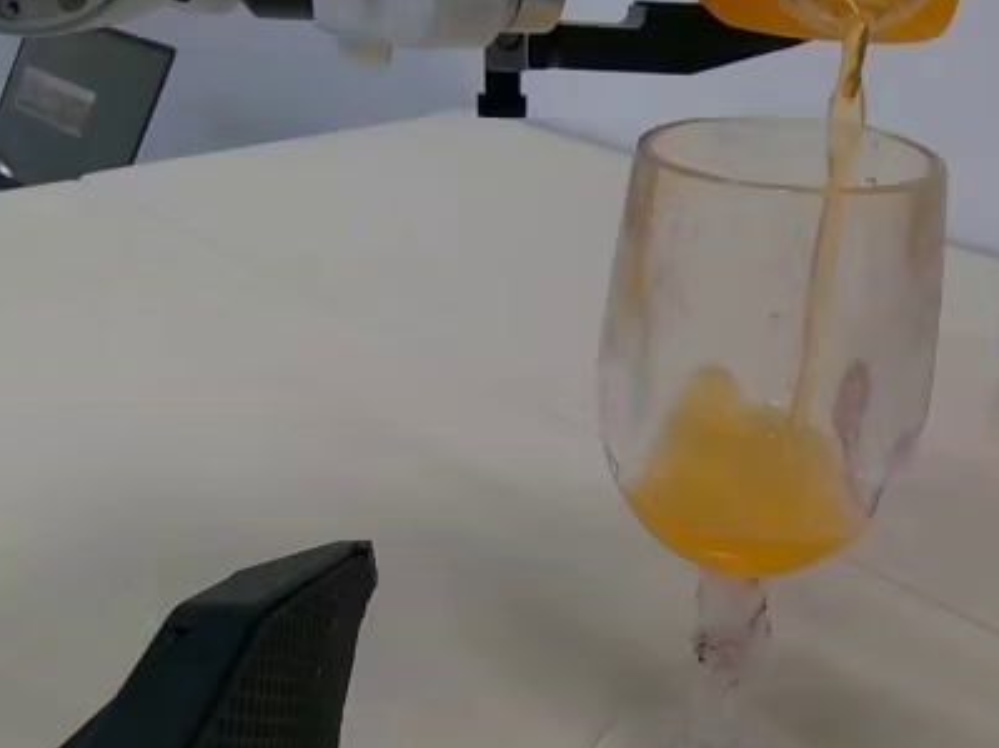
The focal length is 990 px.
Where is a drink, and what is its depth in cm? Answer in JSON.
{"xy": [737, 489], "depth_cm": 19.6}
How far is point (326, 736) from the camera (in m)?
0.088
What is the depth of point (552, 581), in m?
0.347
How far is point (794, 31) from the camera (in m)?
0.204
